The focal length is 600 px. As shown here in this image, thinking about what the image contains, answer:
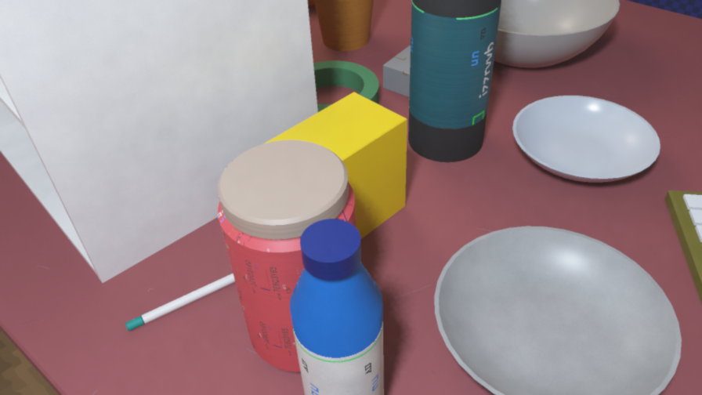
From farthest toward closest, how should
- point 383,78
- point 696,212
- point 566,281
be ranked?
1. point 383,78
2. point 696,212
3. point 566,281

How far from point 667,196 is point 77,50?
484 millimetres

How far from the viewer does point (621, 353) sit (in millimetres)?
416

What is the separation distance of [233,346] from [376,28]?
51.0 centimetres

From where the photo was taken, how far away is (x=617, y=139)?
0.594m

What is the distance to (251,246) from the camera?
0.339 m

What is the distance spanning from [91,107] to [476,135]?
0.343 metres

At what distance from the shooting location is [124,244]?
0.489 meters

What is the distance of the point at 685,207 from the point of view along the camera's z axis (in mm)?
510

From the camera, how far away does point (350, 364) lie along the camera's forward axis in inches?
12.85

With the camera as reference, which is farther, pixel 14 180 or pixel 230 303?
pixel 14 180

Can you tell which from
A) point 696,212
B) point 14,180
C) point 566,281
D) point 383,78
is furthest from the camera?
point 383,78

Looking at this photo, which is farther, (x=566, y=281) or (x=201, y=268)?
(x=201, y=268)

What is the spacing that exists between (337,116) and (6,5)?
0.238 metres

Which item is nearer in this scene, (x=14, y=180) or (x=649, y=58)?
(x=14, y=180)

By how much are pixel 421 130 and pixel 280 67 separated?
0.151 meters

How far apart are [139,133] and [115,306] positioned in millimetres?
139

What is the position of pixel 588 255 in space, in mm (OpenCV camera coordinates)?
(183, 44, 464)

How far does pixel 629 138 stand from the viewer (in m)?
0.587

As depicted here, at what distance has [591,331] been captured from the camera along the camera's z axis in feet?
1.423

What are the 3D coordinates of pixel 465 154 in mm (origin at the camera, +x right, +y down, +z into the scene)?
(112, -42, 587)

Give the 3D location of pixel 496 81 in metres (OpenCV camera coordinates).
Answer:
(0.168, -0.133, 0.696)

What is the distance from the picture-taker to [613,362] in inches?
16.24
